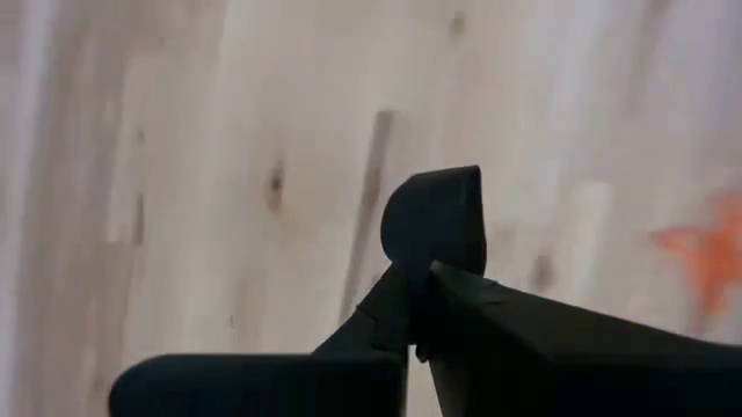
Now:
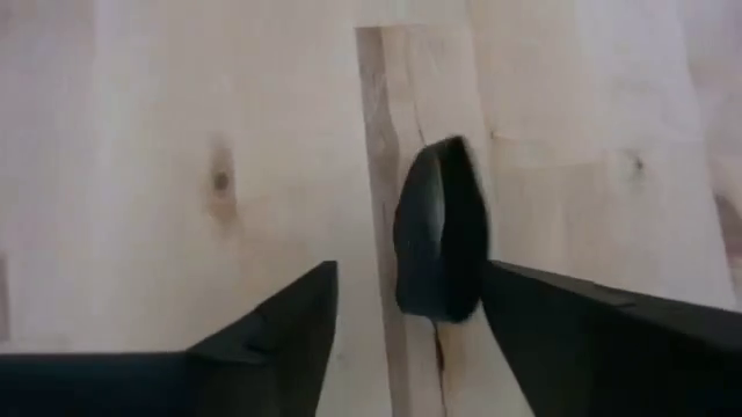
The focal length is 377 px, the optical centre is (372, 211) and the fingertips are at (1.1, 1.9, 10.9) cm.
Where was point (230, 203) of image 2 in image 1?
[278, 198]
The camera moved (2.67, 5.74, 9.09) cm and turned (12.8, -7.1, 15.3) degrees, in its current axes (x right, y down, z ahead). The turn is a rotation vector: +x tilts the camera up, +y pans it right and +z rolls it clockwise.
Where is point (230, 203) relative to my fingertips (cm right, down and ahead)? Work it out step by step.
Match in image 1: (278, 198)
Lens distortion: small
Without the rotation = (278, 198) rotated by (-12.8, 7.1, -15.3) degrees = (336, 301)
Parallax in x = 336 - 230 = 106 px
Pixels from centre = 336 - 372 = -36 px
Depth = (focal length * move right - pixels from centre * move ahead) / parallax = (377 * 2.67 - (-36) * 9.09) / 106 = (1006.59 - (-327.24)) / 106 = 1333.83 / 106 = 12.6 cm
Right of the camera = (x - centre x) * depth / focal length = (230 - 372) * 12.6 / 377 = -4.7 cm
Down from the camera = (y - centre y) * depth / focal length = (203 - 211) * 12.6 / 377 = -0.3 cm
From the fingertips = (right, down, depth) - fingertips = (-4.7, -0.3, 12.6) - (1.1, 1.9, 10.9) = (-5.8, -2.2, 1.7) cm
Would the fingertips close on that exact spot? no
